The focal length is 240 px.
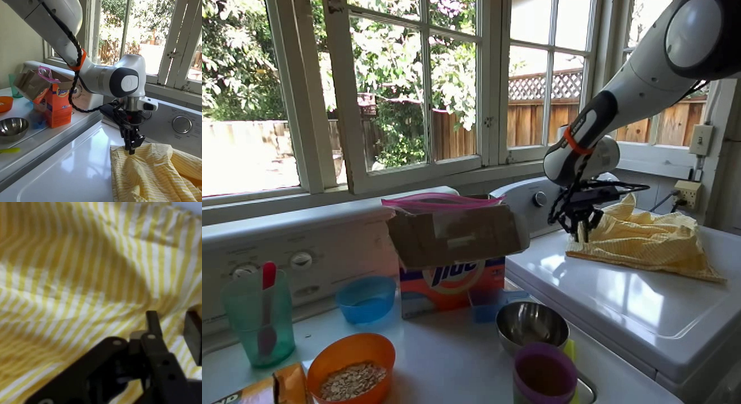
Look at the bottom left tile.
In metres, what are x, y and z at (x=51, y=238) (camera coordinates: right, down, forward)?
(-0.036, -0.048, 0.179)

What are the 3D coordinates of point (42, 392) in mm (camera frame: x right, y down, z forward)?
(-21, 33, 90)

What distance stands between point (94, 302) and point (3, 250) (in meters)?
0.078

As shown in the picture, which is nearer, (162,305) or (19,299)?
(162,305)

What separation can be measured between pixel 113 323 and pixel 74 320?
34 mm

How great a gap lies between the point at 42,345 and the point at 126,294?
8.7 cm

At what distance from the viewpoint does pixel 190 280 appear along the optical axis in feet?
0.519

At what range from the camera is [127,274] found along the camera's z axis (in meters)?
0.172

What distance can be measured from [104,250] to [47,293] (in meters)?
0.055

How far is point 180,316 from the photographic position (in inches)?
6.64

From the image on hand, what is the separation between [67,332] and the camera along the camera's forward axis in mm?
204

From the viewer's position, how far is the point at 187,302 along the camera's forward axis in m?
0.164

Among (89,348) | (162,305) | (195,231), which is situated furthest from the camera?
(89,348)

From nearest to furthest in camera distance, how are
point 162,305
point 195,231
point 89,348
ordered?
1. point 195,231
2. point 162,305
3. point 89,348

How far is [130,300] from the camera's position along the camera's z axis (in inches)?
6.97

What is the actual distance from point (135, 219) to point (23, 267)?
3.55 inches

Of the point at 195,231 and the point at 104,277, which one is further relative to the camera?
the point at 104,277

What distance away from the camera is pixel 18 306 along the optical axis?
207 mm

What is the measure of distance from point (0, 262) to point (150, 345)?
0.131 metres

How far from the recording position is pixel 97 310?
7.34 inches

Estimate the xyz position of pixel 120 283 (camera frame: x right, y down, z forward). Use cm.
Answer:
(1.5, -1.5, 17.5)

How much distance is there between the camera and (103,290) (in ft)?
0.587
